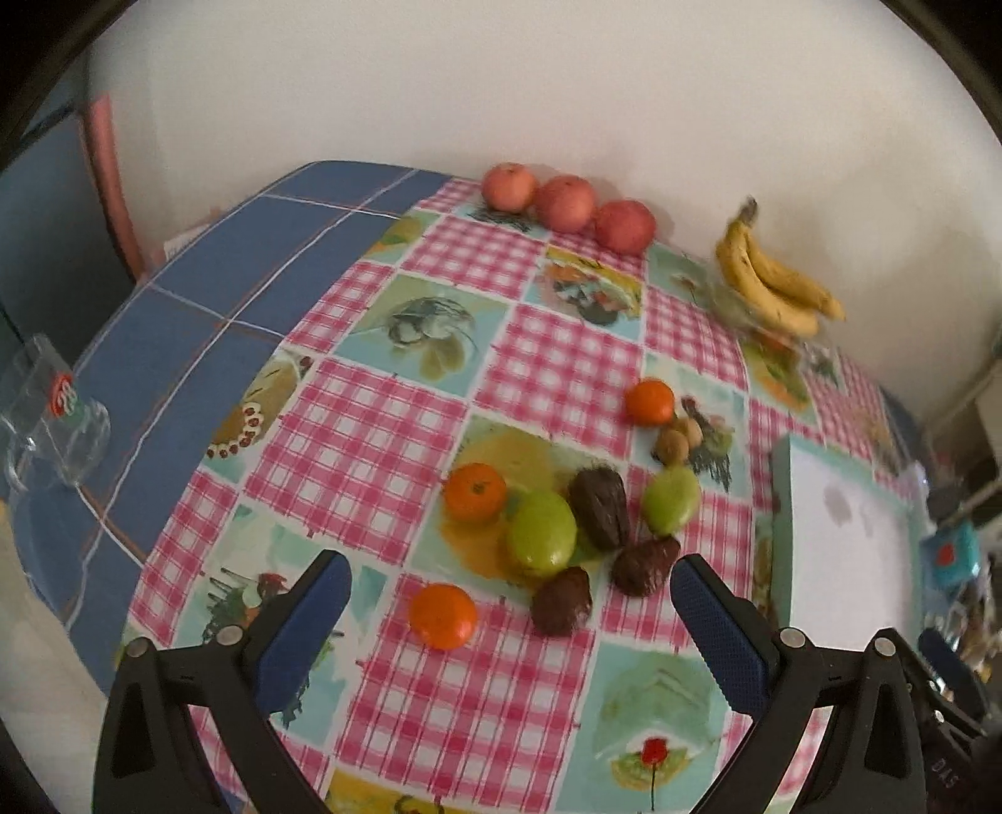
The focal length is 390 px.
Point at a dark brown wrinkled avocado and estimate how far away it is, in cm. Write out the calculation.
Position in the image: (596, 496)
Edges: (593, 468), (604, 550)
Size in the image = sqrt((604 - 593)^2 + (550 - 468)^2) = 83 px
Real size ≈ 5.1 cm
Distance = focal length * real size / size in the image = 390 * 5.1 / 83 = 24.0 cm
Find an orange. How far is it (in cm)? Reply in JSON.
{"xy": [443, 612], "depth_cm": 17.7}
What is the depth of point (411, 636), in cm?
19.0
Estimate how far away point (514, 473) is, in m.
0.253
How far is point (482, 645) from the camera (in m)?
0.194
